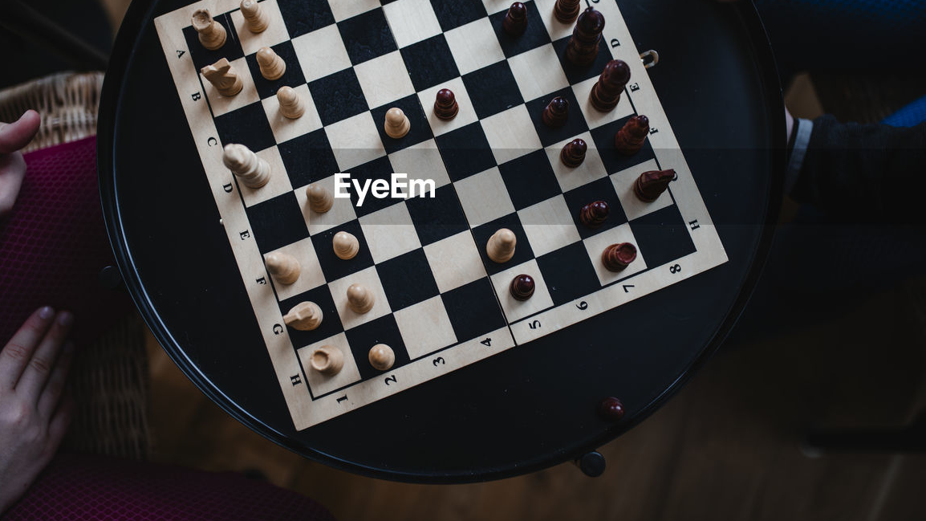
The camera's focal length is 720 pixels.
> Estimate how far from the lens the chess board @ [459, 155] is. In millimetres, please.
about 509 mm
